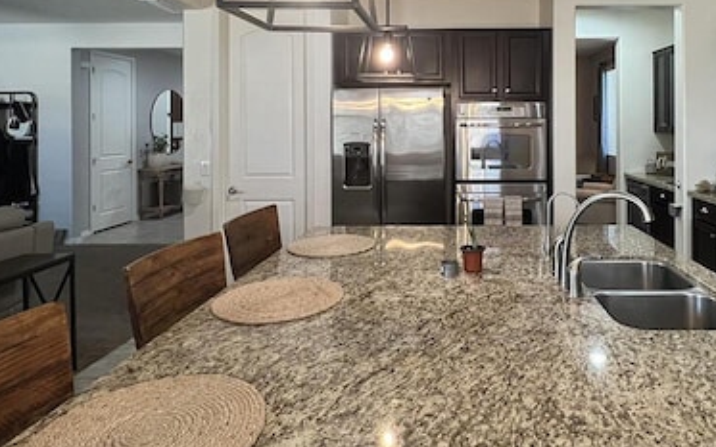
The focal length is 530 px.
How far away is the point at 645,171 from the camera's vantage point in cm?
505

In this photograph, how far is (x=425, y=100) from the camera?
13.2ft

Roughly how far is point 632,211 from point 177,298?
430 centimetres

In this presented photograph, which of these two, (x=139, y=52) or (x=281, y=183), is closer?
(x=281, y=183)

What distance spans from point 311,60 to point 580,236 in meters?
2.49

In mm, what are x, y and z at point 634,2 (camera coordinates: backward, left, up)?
(-3455, -1995, 1596)

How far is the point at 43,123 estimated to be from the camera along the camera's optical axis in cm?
706

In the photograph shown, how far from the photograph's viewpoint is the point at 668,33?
471 cm

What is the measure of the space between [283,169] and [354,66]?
998 mm

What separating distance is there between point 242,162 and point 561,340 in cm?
333

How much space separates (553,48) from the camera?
3587mm

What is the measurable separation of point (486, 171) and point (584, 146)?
13.0 feet

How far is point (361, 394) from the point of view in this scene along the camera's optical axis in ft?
3.22

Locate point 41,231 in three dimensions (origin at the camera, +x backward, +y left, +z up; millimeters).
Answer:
(-3945, 2031, -23)

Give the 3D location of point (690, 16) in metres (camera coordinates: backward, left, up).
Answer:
(-3.40, -2.40, 1.50)

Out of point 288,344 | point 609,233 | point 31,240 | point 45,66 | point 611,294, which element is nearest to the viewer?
point 288,344

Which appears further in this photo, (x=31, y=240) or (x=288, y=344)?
(x=31, y=240)

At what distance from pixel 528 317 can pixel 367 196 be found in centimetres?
290

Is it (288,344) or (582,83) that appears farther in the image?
(582,83)

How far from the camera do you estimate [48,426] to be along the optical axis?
94cm

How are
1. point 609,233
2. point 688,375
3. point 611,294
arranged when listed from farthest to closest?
point 609,233
point 611,294
point 688,375

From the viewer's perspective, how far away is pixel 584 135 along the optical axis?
7.21 metres

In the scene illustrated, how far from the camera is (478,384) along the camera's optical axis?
0.98m
